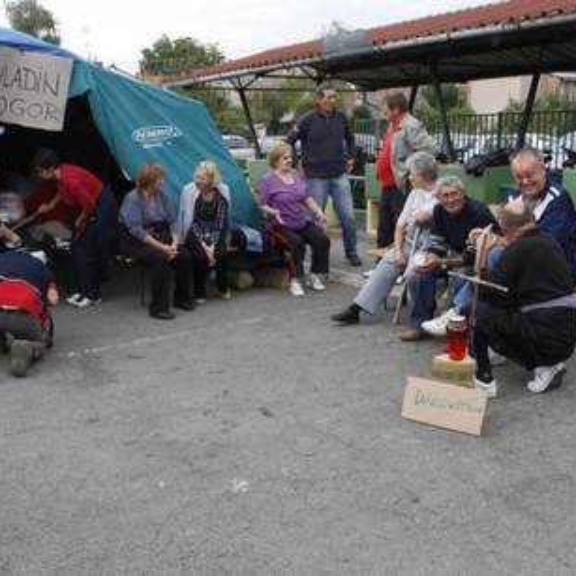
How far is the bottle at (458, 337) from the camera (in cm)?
460.2
